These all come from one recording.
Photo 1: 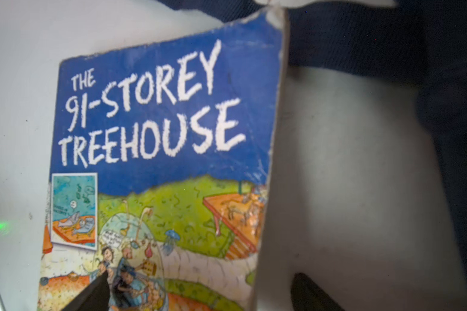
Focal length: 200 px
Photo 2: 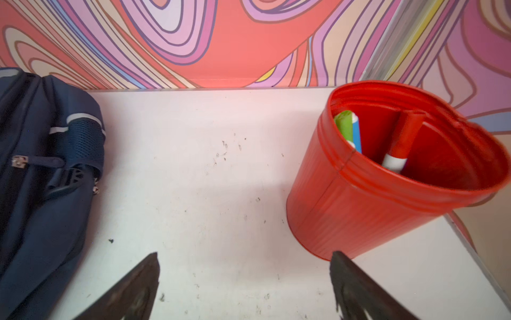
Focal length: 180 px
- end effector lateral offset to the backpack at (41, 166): left 24.1 cm
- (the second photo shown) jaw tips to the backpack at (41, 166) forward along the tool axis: 11.6 cm
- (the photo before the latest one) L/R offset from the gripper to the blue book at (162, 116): left 1.9 cm
